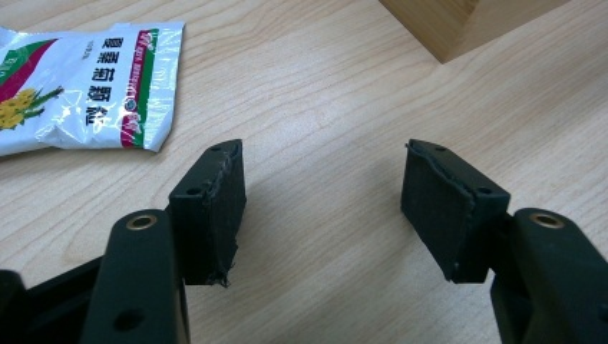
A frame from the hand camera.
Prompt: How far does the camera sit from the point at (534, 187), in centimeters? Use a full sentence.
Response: From the viewpoint of this photo, the point at (534, 187) is 11.1 centimeters away.

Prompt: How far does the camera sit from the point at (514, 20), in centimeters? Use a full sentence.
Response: From the viewpoint of this photo, the point at (514, 20) is 13.2 centimeters away.

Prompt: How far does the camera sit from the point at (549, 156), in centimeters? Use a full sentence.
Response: From the viewpoint of this photo, the point at (549, 156) is 11.6 centimeters away.

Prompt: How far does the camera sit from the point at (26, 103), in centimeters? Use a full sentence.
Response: From the viewpoint of this photo, the point at (26, 103) is 11.1 centimeters away.

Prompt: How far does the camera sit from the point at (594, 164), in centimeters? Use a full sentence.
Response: From the viewpoint of this photo, the point at (594, 164) is 11.5 centimeters away.

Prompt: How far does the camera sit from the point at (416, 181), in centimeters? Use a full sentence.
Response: From the viewpoint of this photo, the point at (416, 181) is 8.7 centimeters away.

